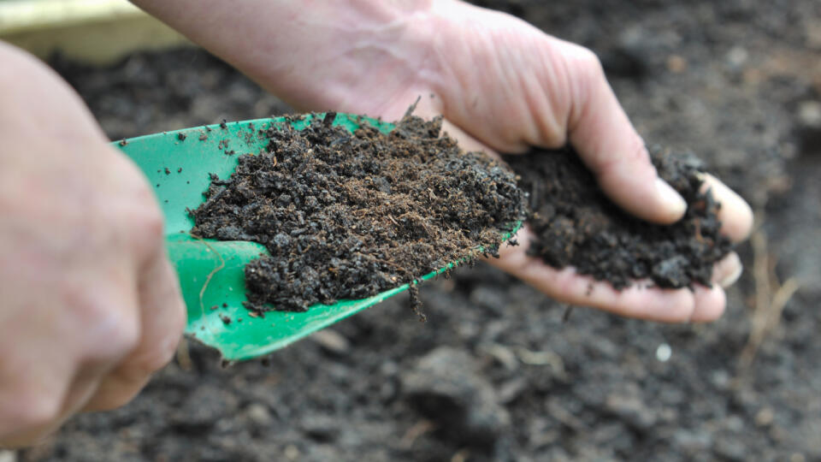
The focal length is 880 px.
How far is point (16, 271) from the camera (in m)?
0.205
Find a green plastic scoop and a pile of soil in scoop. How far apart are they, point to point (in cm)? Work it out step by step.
Green plastic scoop: at (216, 257), depth ~ 27.9 cm
Pile of soil in scoop: at (358, 209), depth ~ 30.3 cm
Offset in the image plane ~ 4.6 cm
Depth offset = 30.3 - 27.9 = 2.4 cm
Distance = sqrt(offset in the image plane**2 + depth offset**2) = sqrt(4.6**2 + 2.4**2) = 5.2 cm
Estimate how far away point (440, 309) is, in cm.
45.1
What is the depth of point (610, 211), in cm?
39.0
